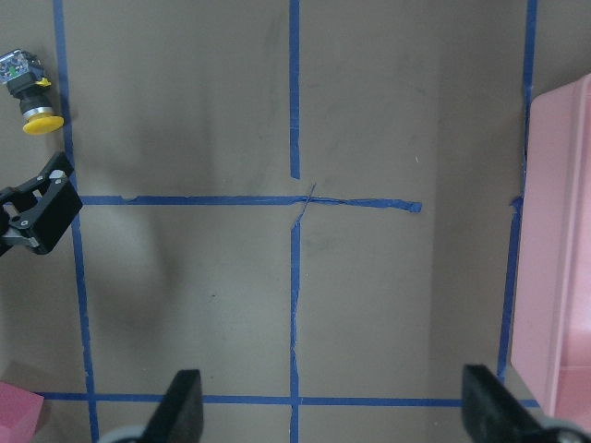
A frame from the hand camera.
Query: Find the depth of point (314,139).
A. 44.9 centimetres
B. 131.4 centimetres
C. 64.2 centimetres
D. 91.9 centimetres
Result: A. 44.9 centimetres
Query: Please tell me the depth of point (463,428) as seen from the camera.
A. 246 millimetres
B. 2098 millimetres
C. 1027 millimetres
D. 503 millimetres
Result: D. 503 millimetres
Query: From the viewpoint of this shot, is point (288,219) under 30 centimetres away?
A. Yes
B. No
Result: B. No
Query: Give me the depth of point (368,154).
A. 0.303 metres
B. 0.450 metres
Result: B. 0.450 metres
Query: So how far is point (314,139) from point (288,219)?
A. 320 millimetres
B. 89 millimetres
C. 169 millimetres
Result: B. 89 millimetres
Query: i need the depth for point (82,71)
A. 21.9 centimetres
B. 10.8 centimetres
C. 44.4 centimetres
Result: C. 44.4 centimetres
